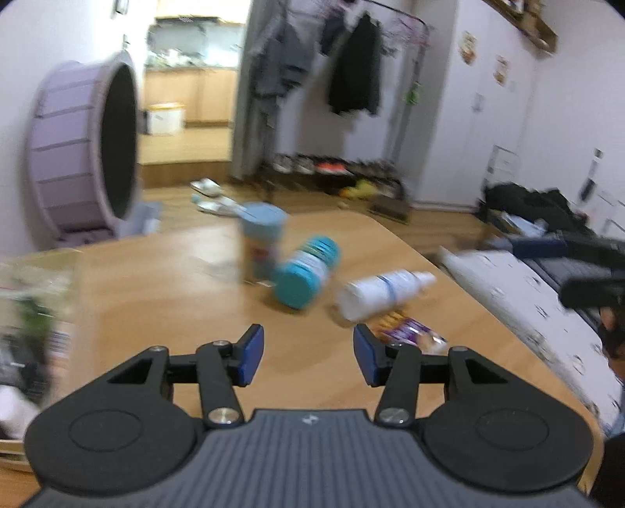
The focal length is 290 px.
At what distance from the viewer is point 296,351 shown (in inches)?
10.02

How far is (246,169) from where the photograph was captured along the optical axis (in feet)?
6.103

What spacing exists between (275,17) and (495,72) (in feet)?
5.377

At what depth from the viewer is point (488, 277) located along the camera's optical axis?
0.561 m

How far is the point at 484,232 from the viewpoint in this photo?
125.0cm

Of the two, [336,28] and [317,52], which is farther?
[317,52]

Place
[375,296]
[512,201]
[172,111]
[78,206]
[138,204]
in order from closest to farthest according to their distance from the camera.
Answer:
[375,296] < [78,206] < [512,201] < [138,204] < [172,111]

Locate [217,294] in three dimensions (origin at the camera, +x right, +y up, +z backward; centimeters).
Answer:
(-9.8, -3.7, -30.0)

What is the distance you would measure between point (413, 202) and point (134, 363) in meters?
2.144

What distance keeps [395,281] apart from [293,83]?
1552 mm

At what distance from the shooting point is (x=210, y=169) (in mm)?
1895

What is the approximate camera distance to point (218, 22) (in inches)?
98.20

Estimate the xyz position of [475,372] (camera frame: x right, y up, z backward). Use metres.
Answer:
(0.053, -0.036, -0.077)

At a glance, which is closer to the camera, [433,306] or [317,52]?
[433,306]

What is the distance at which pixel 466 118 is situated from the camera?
5.588ft

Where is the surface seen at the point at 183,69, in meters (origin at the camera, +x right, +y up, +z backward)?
(-1.394, 2.118, -2.505)

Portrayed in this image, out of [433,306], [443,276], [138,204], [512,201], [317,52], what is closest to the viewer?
[433,306]

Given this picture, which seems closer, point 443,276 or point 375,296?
point 375,296

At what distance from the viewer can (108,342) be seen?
217 millimetres

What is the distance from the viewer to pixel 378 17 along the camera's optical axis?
140.3 centimetres

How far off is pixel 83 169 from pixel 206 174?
1.249 meters

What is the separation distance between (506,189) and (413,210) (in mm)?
839

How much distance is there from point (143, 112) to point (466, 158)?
3111mm
